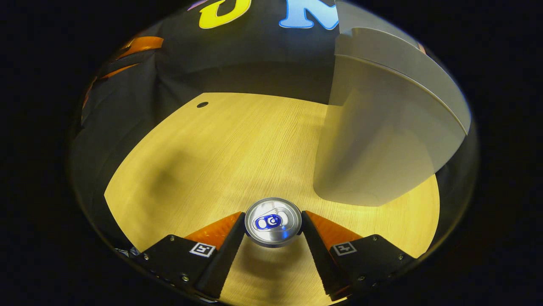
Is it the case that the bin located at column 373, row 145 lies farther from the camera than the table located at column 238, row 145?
No.
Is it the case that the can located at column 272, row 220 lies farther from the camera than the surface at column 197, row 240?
Yes.
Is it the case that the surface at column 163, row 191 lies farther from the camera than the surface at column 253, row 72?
No.
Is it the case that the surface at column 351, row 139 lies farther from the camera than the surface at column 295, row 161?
No.
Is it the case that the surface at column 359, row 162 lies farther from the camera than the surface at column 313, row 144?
No.
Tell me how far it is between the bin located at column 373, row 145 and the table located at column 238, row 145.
11.8 inches.
